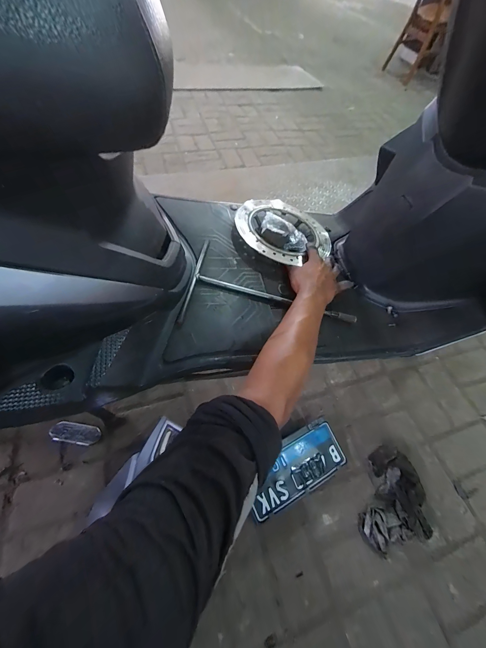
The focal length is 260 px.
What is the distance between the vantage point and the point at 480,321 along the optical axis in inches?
17.96

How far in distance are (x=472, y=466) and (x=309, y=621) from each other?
556 millimetres

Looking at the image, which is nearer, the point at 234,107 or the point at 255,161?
the point at 255,161

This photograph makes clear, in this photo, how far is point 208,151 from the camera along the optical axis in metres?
1.56

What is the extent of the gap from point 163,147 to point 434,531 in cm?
202.9

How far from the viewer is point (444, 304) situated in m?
0.49

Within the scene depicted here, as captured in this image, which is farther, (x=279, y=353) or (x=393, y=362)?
(x=393, y=362)

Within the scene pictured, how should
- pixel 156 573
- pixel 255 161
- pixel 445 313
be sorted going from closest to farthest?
pixel 156 573, pixel 445 313, pixel 255 161

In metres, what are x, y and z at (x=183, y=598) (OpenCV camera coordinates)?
(-0.036, 0.166, 0.159)

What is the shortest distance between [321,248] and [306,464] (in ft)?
1.74

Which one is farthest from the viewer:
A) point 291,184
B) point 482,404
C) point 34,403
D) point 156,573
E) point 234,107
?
point 234,107

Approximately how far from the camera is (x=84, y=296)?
28.5cm

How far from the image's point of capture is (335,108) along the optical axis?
2.02m

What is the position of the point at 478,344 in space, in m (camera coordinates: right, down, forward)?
(0.867, 0.077, 0.965)

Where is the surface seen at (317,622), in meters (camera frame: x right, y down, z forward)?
(0.152, 0.608, 0.535)

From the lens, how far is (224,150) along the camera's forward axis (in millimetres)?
1584

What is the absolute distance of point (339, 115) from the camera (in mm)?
2010

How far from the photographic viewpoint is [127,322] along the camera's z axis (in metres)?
0.36

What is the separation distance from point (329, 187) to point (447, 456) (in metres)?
1.31

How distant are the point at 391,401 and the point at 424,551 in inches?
13.76

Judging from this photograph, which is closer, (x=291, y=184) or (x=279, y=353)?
(x=279, y=353)

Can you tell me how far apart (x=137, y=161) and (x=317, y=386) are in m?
1.44

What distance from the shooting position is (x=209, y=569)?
0.605 feet
